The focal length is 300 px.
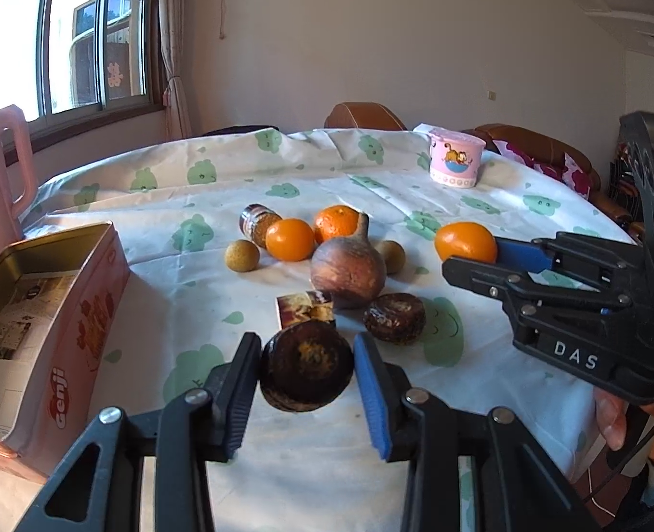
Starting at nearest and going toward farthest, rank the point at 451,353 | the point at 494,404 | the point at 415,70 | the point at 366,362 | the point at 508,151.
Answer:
the point at 366,362 < the point at 494,404 < the point at 451,353 < the point at 508,151 < the point at 415,70

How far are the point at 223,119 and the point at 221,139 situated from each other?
2.236m

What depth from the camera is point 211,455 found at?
0.061 meters

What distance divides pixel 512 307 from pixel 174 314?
19.7 cm

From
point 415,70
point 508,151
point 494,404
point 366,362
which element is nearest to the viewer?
point 366,362

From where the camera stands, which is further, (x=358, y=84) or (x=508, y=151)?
(x=358, y=84)

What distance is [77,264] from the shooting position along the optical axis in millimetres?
202

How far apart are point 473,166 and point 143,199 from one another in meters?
0.509

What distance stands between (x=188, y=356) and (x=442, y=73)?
2.868 m

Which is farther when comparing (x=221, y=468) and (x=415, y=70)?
(x=415, y=70)

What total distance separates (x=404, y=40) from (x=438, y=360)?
2733 millimetres

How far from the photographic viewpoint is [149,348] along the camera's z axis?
151 mm

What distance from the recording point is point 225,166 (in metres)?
0.404

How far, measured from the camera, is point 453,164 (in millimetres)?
431

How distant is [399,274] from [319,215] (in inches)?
3.28

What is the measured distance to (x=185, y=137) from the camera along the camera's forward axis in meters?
2.015

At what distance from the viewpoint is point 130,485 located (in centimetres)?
4.5

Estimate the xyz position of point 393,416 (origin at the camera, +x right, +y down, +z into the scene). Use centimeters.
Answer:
(1.9, 4.1, 7.2)

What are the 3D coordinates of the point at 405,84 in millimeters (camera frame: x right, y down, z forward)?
(713, -1580, 2162)

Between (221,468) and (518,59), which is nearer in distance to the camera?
(221,468)

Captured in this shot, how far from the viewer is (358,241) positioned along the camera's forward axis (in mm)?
184

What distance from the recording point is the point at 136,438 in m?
0.058

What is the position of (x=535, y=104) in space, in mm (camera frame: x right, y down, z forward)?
(2261, -1693, 2200)
